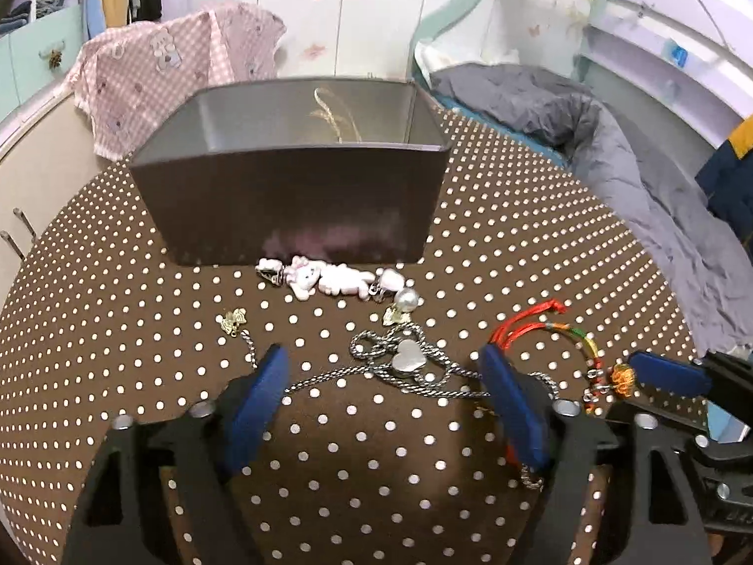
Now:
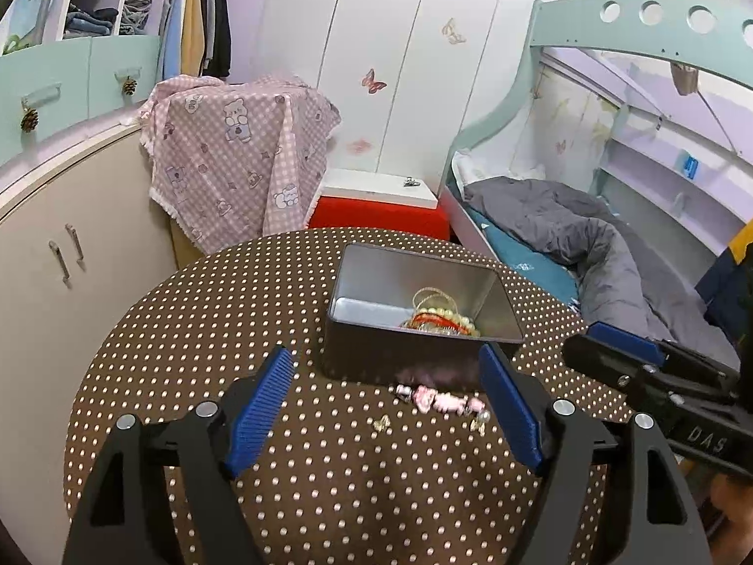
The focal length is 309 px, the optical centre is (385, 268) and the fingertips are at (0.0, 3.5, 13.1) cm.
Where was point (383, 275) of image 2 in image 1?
[263, 114]
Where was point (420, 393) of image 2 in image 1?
[295, 267]
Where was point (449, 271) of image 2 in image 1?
[354, 93]
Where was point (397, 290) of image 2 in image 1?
[281, 127]
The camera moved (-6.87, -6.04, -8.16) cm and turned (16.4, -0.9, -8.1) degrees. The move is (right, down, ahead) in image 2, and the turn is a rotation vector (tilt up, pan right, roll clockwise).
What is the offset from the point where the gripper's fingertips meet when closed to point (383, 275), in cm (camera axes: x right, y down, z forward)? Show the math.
In image 1: (263, 114)
Lens distortion: too large to triangulate
Depth by eye ≈ 27.5 cm
Right of the camera = (x - centre x) · depth / focal length = (383 - 385) · 27.5 / 309 = -0.2 cm
Down from the camera = (y - centre y) · depth / focal length = (275 - 268) · 27.5 / 309 = 0.6 cm
Offset = (right, down, depth) - fingertips = (-0.2, 0.6, 27.5) - (0.0, 3.5, 13.1) = (-0.2, -2.9, 14.4) cm
If I closed now, would that point be between the fingertips? no
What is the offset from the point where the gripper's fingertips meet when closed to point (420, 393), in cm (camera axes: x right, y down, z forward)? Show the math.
In image 1: (295, 267)
Lens distortion: small
With the camera's turn undone = (295, 267) rotated by (-16.4, 0.9, 8.1) degrees = (292, 344)
Disparity in x = 292 - 420 = -128 px
Pixels from centre = 292 - 385 = -93 px
Depth = (focal length · move right - pixels from centre · move ahead) / disparity = (309 · (-6.87) - (-93) · (-8.16)) / (-128) = (-2122.83 - 758.88) / (-128) = -2881.71 / (-128) = 22.5 cm
Right of the camera ≈ 2.7 cm
Down from the camera ≈ 9.7 cm
Offset = (right, down, depth) - fingertips = (2.7, 9.7, 22.5) - (0.0, 3.5, 13.1) = (2.7, 6.2, 9.4) cm
If I closed now, would that point be between the fingertips? no
